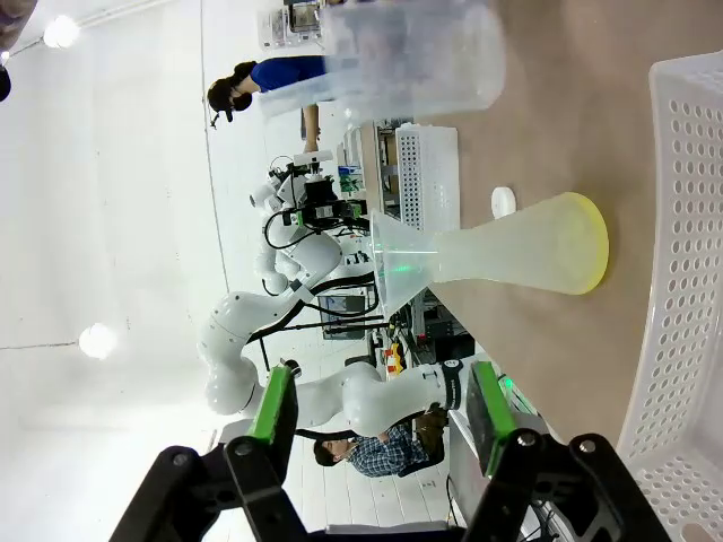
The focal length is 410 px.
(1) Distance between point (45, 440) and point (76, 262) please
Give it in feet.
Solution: Close to 7.5 ft.
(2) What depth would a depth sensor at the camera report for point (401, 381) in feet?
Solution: The depth is 3.1 ft.
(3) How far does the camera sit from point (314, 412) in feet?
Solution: 3.1 ft or so.
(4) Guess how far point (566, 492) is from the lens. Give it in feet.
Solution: The depth is 0.3 ft.
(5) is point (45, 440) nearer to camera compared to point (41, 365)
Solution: yes
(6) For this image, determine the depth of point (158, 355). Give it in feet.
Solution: About 16.0 ft from the camera.
